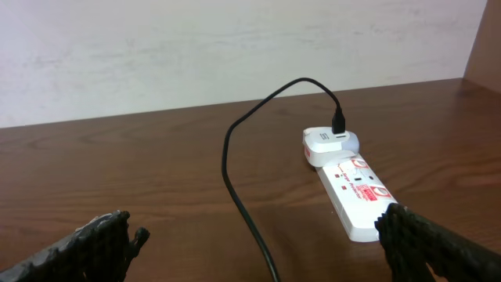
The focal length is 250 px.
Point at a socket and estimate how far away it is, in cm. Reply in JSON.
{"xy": [353, 192], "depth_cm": 29.9}
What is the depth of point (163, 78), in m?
0.586
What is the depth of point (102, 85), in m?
0.582
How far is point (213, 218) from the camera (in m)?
0.315
